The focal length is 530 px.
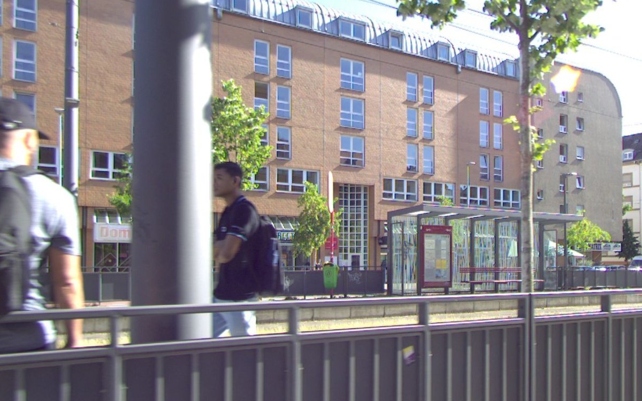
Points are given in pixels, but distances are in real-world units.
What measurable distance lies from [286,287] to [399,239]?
13.5 m

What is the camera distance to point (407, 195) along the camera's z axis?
49.1m

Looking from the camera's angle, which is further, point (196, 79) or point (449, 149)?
point (449, 149)

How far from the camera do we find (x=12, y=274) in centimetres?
169

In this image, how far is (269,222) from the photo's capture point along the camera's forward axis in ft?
11.2

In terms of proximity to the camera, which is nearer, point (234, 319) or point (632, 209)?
point (234, 319)

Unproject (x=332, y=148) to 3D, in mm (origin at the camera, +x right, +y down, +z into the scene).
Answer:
(893, -3594, 39103)

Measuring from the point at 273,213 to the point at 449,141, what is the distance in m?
42.5

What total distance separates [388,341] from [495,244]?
39.4ft

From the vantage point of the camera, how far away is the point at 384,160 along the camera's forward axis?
135ft

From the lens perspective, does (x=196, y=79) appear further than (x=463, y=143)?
No

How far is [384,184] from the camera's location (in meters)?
44.6

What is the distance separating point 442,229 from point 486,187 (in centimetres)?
2979

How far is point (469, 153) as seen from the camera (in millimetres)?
45158

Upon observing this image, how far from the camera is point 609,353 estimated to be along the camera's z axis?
311 cm

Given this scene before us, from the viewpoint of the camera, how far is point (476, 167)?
45454mm

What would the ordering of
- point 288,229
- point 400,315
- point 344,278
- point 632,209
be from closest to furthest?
1. point 288,229
2. point 400,315
3. point 344,278
4. point 632,209

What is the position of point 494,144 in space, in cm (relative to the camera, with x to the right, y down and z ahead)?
(1550, -475, 4687)

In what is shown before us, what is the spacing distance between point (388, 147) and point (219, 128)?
28.8 m

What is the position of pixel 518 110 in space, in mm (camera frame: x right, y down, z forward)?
(1500, -652, 4013)

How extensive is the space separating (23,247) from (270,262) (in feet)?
5.81

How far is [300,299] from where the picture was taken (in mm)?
2196

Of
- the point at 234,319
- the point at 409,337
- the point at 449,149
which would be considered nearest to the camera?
the point at 234,319
